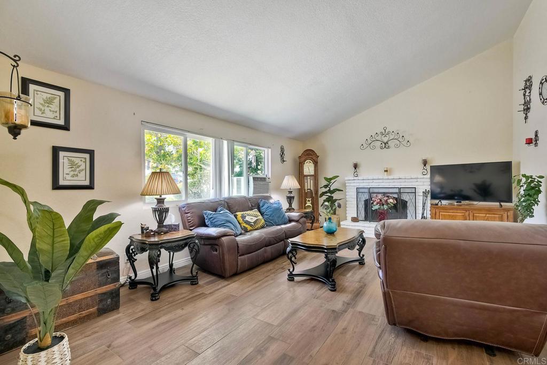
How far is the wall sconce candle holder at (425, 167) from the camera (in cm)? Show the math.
Edge pixels: (424, 158), (424, 175)
True size ≈ 35.2 cm
Apparent size = 175 - 158 = 17 px
Focal length ≈ 250 px
Distance from the camera = focal length * true size / apparent size = 250 * 35.2 / 17 = 517.6 cm
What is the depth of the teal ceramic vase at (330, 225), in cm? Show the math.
Edge pixels: (330, 216), (330, 234)
True size ≈ 23.6 cm
Apparent size = 234 - 216 = 18 px
Distance from the camera = focal length * true size / apparent size = 250 * 23.6 / 18 = 327.8 cm
